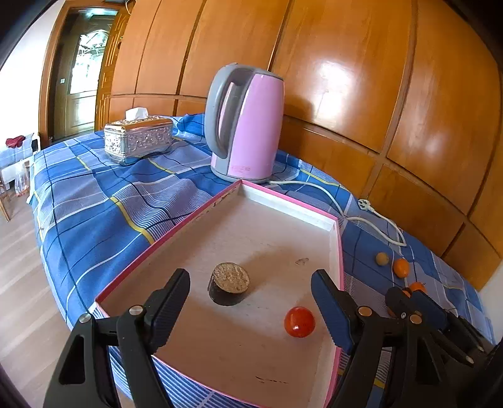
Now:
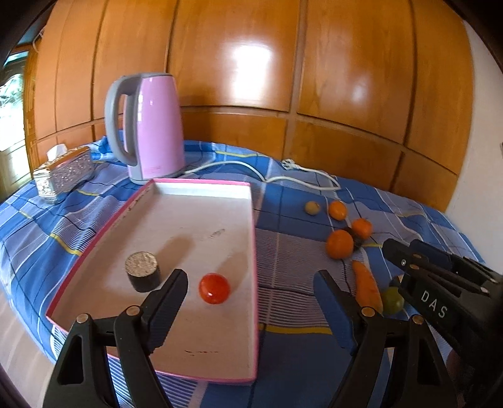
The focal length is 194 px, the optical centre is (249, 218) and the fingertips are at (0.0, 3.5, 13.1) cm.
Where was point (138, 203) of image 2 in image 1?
[223, 201]
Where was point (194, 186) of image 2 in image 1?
[283, 202]
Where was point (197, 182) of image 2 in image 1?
[288, 199]
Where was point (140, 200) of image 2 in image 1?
[225, 198]
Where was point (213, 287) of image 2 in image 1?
[302, 321]
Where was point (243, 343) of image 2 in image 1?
[311, 380]
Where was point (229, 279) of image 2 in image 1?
[315, 316]
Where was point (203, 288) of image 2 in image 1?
[291, 319]
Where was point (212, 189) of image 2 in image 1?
[300, 211]
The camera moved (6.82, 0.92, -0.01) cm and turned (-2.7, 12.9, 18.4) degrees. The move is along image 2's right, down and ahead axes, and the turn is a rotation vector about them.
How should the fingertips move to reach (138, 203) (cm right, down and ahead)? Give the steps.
Match in image 1: (223, 201)
Lens distortion: too large to triangulate
Estimated depth ≈ 27.4 cm
Right of the camera ≈ -18.0 cm
Down from the camera ≈ -2.4 cm
Offset = (right, down, depth) - fingertips = (-18.0, -2.4, 27.4) - (0.0, 3.5, 13.1) = (-18.0, -5.9, 14.3) cm
If I closed now, would that point be between the fingertips? no
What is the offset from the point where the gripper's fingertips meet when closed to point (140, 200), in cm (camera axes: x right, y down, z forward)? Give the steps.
Match in image 1: (225, 198)
Lens distortion: too large to triangulate
Estimated depth ≈ 28.2 cm
Right of the camera ≈ -18.0 cm
Down from the camera ≈ -3.0 cm
Offset = (right, down, depth) - fingertips = (-18.0, -3.0, 28.2) - (0.0, 3.5, 13.1) = (-18.0, -6.5, 15.1) cm
If I closed now, would that point be between the fingertips? no
